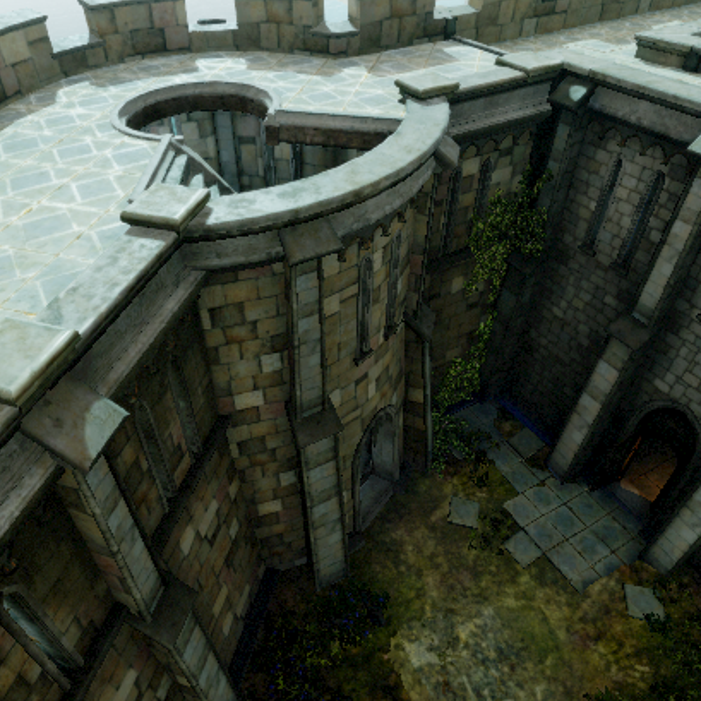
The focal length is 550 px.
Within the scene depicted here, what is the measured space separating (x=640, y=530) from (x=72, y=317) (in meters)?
15.4

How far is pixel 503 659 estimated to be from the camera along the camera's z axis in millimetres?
13500

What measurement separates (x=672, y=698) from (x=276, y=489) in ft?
30.0

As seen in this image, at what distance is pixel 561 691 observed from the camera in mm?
13005

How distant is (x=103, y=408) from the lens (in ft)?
18.8

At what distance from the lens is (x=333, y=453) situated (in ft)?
38.8

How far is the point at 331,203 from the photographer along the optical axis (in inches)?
315

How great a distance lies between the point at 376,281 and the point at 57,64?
31.4 feet

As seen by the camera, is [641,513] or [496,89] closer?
[496,89]

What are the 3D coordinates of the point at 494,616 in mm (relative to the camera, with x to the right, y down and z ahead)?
(3410, 6388, 14234)

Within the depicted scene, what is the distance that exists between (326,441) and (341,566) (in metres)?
4.49

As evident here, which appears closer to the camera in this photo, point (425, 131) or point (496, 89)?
point (425, 131)

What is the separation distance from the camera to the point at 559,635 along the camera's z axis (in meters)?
13.9

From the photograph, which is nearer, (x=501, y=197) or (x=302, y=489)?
(x=302, y=489)

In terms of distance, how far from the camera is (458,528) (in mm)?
15889

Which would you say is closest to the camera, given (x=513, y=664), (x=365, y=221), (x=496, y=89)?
(x=365, y=221)

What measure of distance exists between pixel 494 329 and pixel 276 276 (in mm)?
10142

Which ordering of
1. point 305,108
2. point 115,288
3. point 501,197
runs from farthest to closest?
1. point 501,197
2. point 305,108
3. point 115,288

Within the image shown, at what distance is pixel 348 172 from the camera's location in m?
8.59

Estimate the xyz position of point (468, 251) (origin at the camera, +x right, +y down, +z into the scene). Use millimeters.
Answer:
(3126, -2750, 15008)

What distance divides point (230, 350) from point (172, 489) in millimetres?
2534

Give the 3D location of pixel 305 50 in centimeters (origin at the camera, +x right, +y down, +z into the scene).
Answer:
(-120, -787, 1373)

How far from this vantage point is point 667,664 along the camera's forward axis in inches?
520
